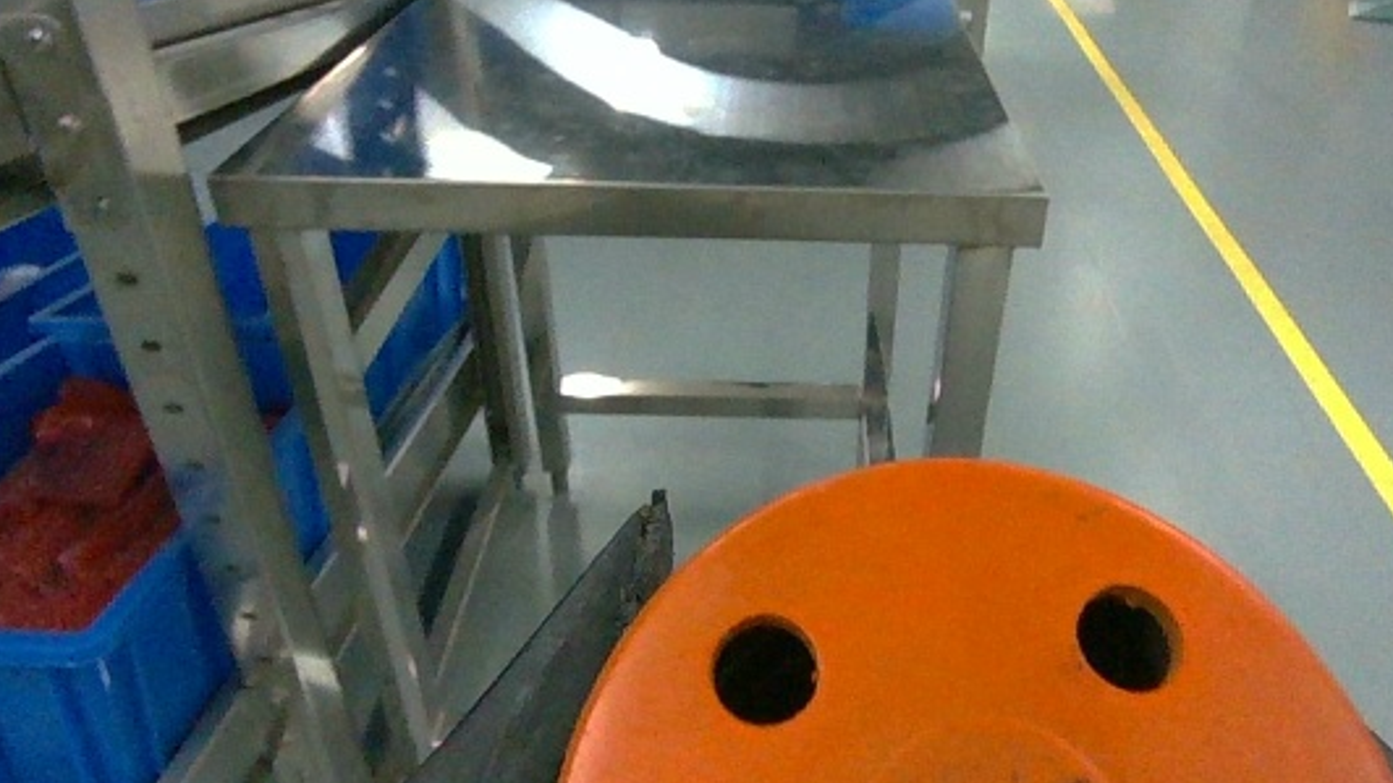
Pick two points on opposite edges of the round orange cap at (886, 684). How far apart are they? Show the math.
Real size ≈ 4.9 cm
Opposite edges: (598, 684), (1336, 684)
Size in the image = 1336 - 598 = 738 px
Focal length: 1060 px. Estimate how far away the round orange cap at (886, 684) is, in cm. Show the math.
Depth = focal length * real size / size in the image = 1060 * 4.9 / 738 = 7.0 cm
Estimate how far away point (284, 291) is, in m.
0.73
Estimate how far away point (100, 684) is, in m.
0.72
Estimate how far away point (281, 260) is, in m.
0.72
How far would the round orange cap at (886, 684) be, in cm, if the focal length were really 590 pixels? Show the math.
Depth = focal length * real size / size in the image = 590 * 4.9 / 738 = 3.9 cm
